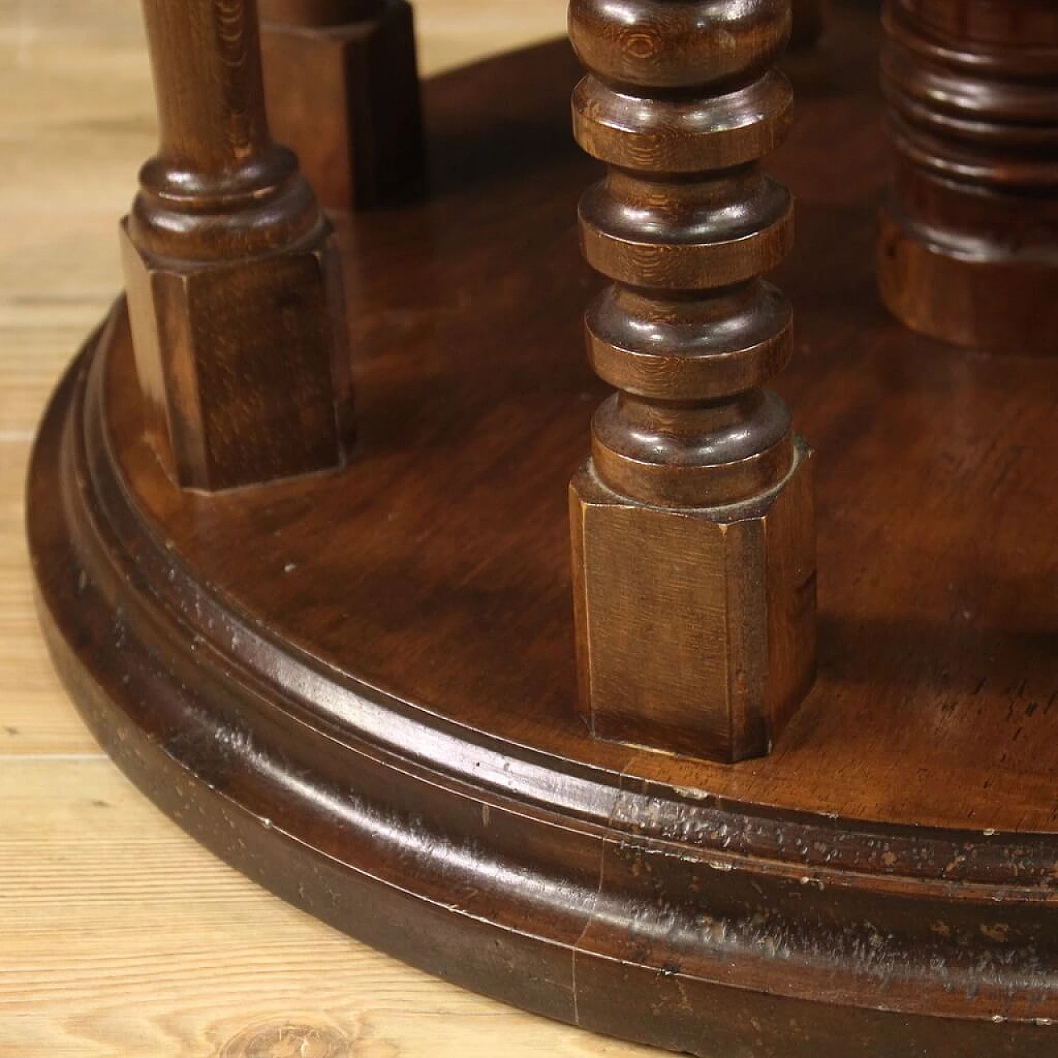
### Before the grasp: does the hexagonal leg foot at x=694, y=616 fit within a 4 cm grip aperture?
no

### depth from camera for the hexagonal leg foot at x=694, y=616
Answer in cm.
70.9 cm

